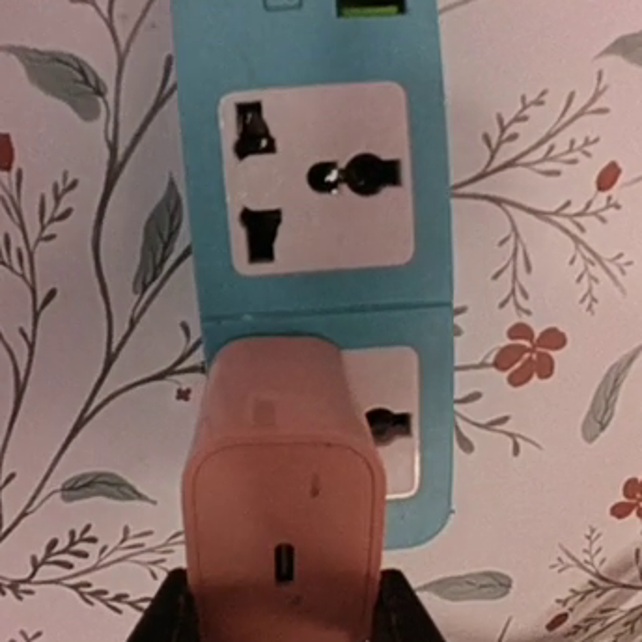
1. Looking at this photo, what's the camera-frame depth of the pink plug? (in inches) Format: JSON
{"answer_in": 3.1}
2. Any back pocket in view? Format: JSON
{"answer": false}
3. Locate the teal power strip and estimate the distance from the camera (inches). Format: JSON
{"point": [308, 114], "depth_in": 4.4}
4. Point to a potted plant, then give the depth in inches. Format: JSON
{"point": null, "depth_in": null}
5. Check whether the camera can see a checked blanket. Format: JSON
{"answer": false}
